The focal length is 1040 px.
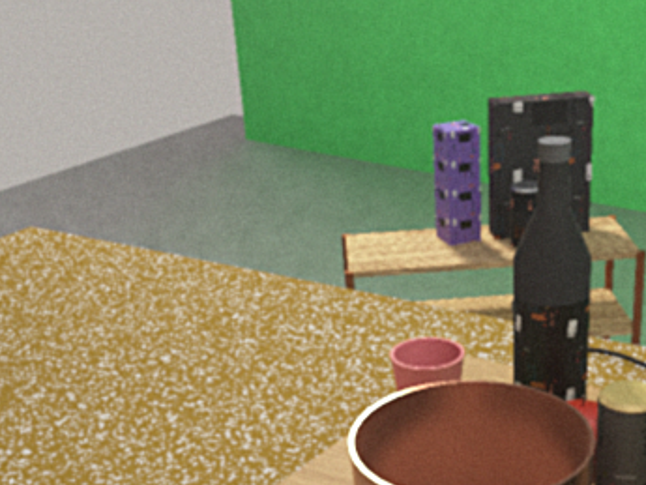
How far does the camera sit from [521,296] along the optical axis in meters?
1.00

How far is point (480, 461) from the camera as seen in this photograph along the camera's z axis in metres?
0.95

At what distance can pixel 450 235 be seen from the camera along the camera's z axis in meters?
2.02

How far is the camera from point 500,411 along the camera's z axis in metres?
0.93

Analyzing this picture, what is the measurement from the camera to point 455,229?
6.626ft

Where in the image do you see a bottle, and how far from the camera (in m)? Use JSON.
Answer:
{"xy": [553, 285], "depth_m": 0.977}

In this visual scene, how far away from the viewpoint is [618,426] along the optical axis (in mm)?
828

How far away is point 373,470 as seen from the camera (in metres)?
0.90

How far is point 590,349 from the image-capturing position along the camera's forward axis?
47.89 inches
